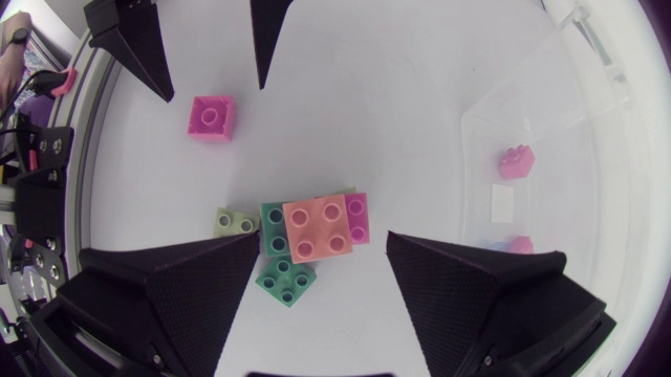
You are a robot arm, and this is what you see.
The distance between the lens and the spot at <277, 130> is 18 cm.
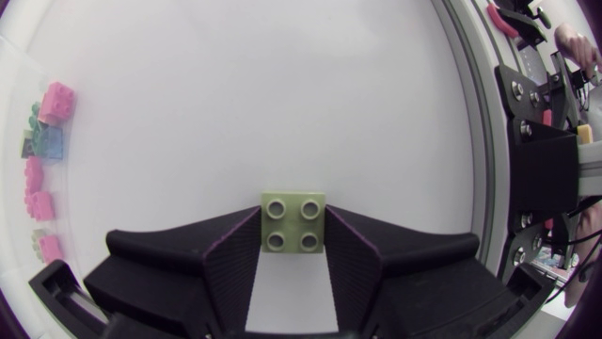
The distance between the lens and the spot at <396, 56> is 13 cm.
